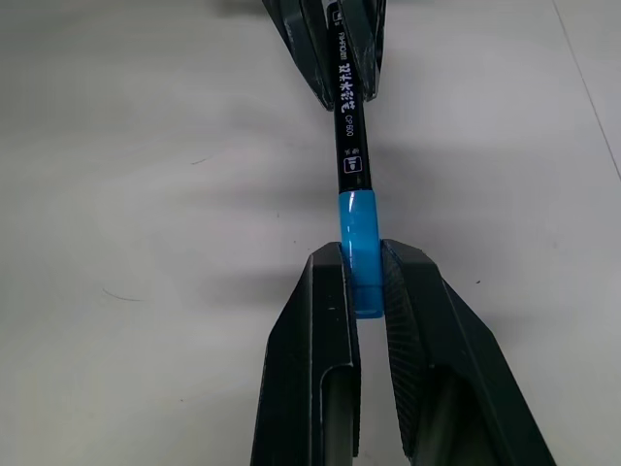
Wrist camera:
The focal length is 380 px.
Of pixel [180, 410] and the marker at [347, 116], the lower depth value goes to the marker at [347, 116].
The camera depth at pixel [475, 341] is 6cm.
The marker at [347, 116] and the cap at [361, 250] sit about 4cm from each other.
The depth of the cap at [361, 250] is 10cm.
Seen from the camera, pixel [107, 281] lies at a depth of 16cm.
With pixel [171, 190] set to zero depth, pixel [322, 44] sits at -6cm.
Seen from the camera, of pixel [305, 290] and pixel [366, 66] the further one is pixel [366, 66].
